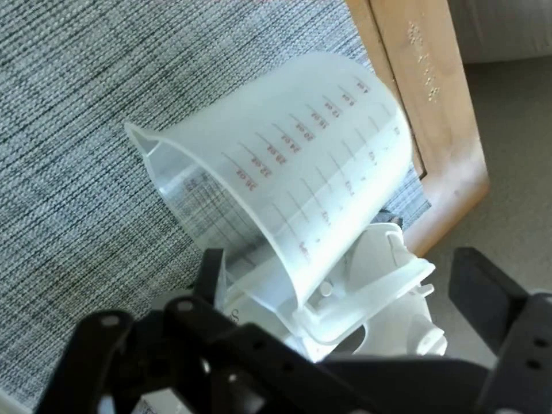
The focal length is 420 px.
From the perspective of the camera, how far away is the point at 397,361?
9.6cm

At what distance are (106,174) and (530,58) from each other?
2.106 ft

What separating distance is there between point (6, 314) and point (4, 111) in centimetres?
11.8

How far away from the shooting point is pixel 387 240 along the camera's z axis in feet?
1.053

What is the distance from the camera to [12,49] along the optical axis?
213mm

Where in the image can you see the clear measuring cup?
[332, 166]

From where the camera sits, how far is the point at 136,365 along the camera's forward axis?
0.109 m

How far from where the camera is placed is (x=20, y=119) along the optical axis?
22.3 centimetres

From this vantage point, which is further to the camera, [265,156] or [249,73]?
[249,73]

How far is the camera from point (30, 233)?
0.239 metres

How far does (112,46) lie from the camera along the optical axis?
0.779ft

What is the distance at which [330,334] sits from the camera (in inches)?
11.76

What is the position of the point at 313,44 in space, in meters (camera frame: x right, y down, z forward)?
(0.027, -0.118, 0.307)

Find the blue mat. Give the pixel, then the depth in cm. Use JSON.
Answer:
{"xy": [33, 172], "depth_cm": 23.2}

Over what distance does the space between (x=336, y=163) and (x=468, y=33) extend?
1.879 ft

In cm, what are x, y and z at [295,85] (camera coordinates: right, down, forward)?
(1.0, -6.2, 21.6)

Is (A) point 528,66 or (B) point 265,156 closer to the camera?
(B) point 265,156

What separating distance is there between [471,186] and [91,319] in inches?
17.23

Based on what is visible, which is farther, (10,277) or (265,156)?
(10,277)
